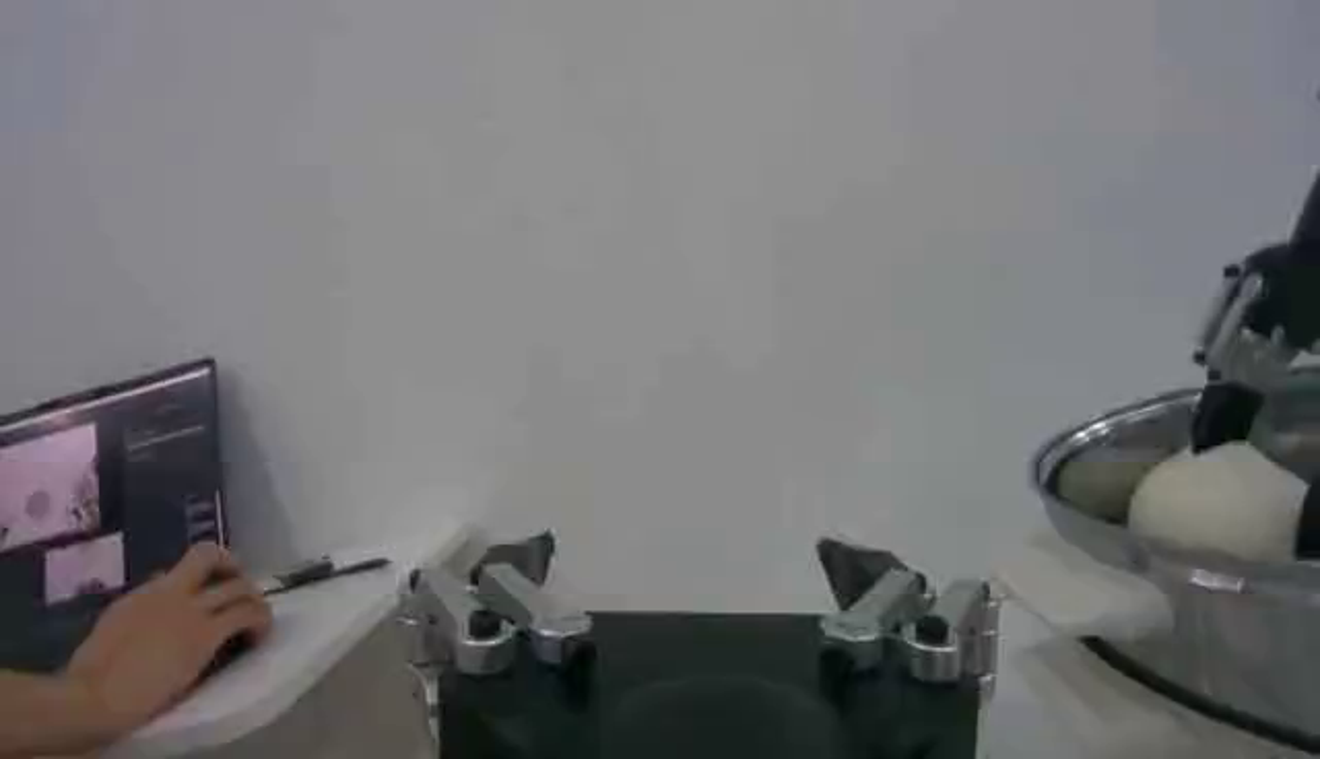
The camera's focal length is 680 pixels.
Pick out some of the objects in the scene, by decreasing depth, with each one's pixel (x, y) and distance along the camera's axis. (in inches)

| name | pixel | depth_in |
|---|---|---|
| black laptop | [104, 489] | 29.8 |
| metal bowl | [1242, 636] | 10.0 |

